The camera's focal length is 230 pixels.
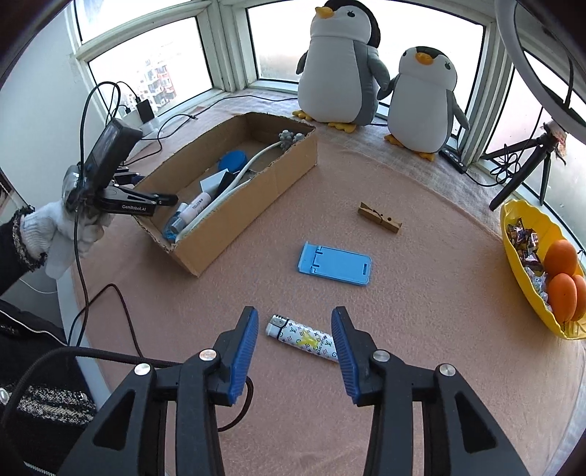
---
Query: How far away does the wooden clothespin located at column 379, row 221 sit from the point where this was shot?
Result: 26.7 cm
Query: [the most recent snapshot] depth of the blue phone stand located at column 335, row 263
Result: 24.4 cm
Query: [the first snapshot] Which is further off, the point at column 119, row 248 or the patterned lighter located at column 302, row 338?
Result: The point at column 119, row 248
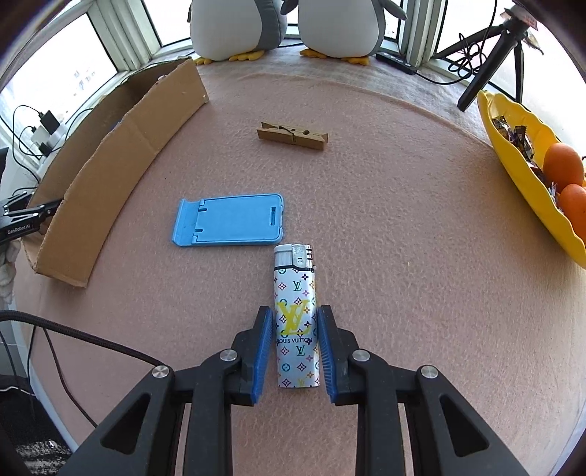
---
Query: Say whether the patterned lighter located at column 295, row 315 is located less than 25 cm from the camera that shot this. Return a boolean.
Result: True
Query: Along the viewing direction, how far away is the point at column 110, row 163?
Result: 13.2 cm
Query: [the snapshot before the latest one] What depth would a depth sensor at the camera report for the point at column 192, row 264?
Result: 22.9 cm
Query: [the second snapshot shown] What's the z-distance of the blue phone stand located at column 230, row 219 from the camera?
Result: 14.7 cm
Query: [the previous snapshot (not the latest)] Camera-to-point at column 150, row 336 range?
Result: 21.5 cm
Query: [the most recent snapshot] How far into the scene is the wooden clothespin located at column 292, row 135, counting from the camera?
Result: 16.1 cm
